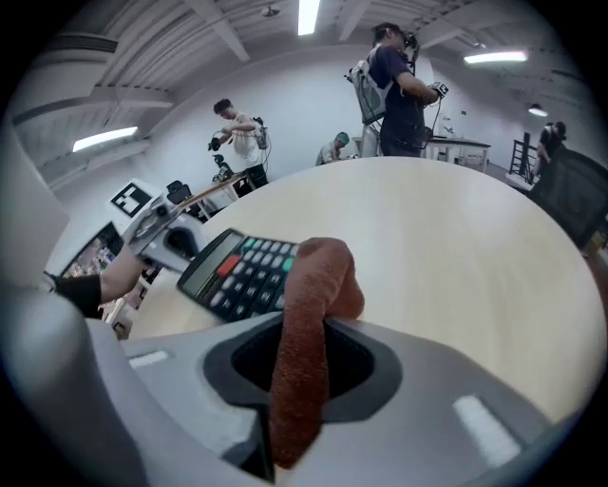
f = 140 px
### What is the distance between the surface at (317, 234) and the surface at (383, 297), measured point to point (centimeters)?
13.3cm

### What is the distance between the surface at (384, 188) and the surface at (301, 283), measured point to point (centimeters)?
31.6cm

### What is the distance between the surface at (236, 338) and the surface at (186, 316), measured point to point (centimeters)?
18.5cm

